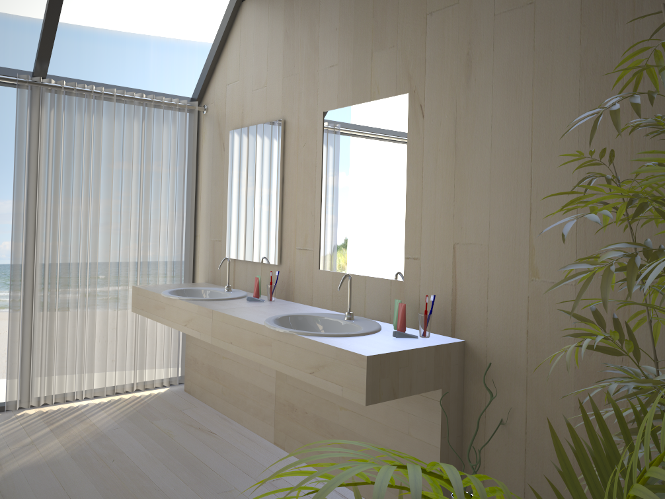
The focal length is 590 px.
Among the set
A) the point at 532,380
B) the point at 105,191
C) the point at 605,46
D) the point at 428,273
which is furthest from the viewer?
the point at 105,191

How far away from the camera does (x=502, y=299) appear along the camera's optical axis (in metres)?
2.26

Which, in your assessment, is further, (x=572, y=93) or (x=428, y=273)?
(x=428, y=273)

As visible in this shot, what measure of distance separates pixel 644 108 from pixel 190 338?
327 cm

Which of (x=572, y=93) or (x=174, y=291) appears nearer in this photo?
(x=572, y=93)

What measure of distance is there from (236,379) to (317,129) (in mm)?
1616

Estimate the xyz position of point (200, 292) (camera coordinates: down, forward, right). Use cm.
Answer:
(28, 382, -86)

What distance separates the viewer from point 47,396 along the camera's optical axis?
3809 mm

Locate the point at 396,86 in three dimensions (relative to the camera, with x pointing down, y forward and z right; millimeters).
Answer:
(-768, 2711, 300)

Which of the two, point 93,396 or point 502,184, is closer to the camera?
point 502,184

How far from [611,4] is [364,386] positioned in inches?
60.9

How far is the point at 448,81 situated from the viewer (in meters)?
2.46

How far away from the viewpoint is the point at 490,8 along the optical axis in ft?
7.49

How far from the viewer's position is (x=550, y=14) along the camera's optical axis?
6.82 ft

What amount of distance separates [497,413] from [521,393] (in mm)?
144

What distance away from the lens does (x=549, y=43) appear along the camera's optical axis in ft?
6.84

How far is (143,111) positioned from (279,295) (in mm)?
1672

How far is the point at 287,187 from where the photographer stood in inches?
135

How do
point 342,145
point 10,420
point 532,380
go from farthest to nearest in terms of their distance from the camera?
point 10,420, point 342,145, point 532,380

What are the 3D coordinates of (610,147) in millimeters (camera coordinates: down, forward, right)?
(-337, 1919, 919)

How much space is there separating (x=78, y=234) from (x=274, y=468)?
6.51 ft

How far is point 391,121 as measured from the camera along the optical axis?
9.00 ft

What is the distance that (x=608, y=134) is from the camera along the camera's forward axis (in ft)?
6.31
